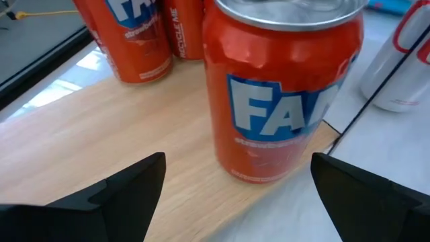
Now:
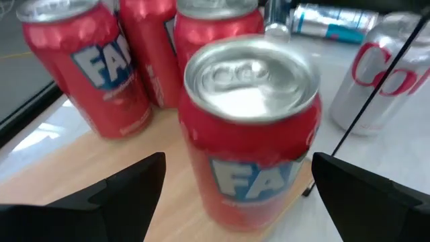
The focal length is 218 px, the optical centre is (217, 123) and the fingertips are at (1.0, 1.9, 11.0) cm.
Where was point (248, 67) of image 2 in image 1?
out of view
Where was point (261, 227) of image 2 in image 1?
[269, 178]
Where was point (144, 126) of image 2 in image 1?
[164, 74]
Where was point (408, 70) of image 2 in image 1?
out of view
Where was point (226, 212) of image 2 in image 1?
[237, 155]
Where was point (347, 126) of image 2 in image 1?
[370, 95]
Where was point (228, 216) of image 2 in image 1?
[239, 161]
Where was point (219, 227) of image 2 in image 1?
[227, 174]
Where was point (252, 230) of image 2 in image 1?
[260, 182]
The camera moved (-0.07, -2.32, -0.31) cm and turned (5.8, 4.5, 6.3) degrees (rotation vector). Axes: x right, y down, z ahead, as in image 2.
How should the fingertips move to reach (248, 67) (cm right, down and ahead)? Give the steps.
Same point in image 1: out of view, so can't triangulate
Depth by eye ~ 9.2 cm
Right of the camera = (x - centre x) * depth / focal length = (248 - 217) * 9.2 / 218 = 1.3 cm
Down from the camera = (y - centre y) * depth / focal length = (67 - 123) * 9.2 / 218 = -2.4 cm
Offset = (right, down, depth) - fingertips = (1.3, -2.4, 9.2) - (1.0, 1.9, 11.0) = (0.3, -4.3, -1.8) cm
Between the fingers? no
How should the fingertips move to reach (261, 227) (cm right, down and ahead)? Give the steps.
Same point in image 1: (269, 178)
Lens distortion: small
With the camera's turn undone = (269, 178) rotated by (-5.8, -4.5, -6.3) degrees = (259, 196)
Parallax in y = 196 - 227 = -31 px
Pixels from centre = 196 - 123 = 73 px
Depth = (focal length * move down - pixels from centre * move ahead) / parallax = (218 * (-2.32) - 73 * (-0.31)) / (-31) = (-505.76 - (-22.63)) / (-31) = -483.13 / (-31) = 15.6 cm
Right of the camera = (x - centre x) * depth / focal length = (261 - 217) * 15.6 / 218 = 3.1 cm
Down from the camera = (y - centre y) * depth / focal length = (227 - 123) * 15.6 / 218 = 7.4 cm
Offset = (right, down, depth) - fingertips = (3.1, 7.4, 15.6) - (1.0, 1.9, 11.0) = (2.1, 5.5, 4.6) cm
Between the fingers? no
